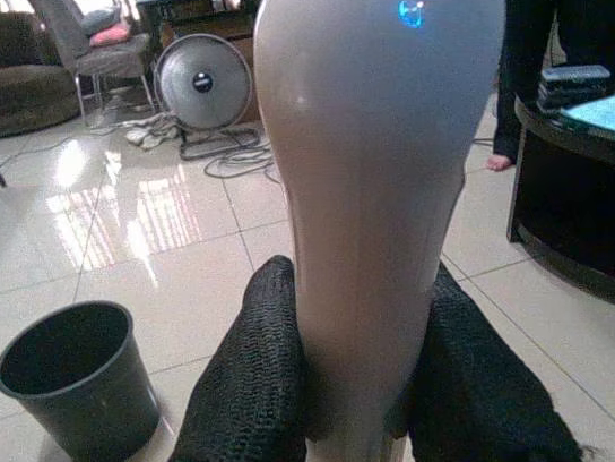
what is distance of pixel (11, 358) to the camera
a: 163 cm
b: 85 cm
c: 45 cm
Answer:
b: 85 cm
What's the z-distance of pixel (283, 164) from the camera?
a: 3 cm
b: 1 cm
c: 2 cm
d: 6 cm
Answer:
d: 6 cm
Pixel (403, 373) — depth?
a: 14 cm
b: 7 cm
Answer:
b: 7 cm
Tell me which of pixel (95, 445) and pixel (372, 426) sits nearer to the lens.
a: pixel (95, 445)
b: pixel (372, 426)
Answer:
b: pixel (372, 426)
